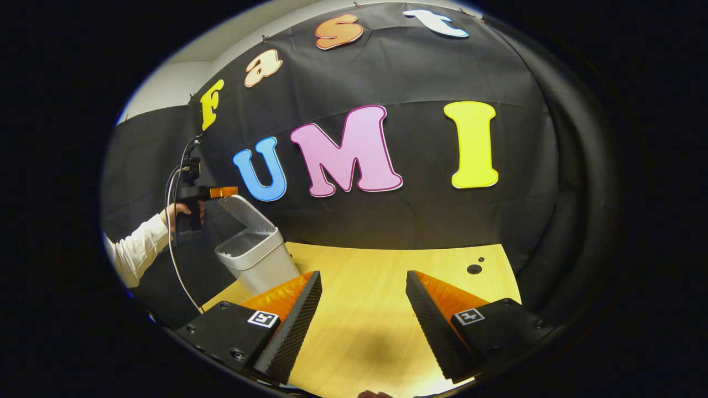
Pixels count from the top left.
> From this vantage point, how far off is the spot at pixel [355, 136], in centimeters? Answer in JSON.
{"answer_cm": 48.8}
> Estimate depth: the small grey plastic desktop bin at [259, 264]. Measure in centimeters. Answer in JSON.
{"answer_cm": 46.0}
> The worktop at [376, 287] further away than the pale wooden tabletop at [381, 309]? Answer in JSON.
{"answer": true}
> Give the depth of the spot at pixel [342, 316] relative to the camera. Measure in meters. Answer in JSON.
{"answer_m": 0.411}
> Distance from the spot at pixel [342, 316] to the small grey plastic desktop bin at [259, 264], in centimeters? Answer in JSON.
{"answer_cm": 30.3}
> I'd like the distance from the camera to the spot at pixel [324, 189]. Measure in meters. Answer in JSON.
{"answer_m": 0.615}
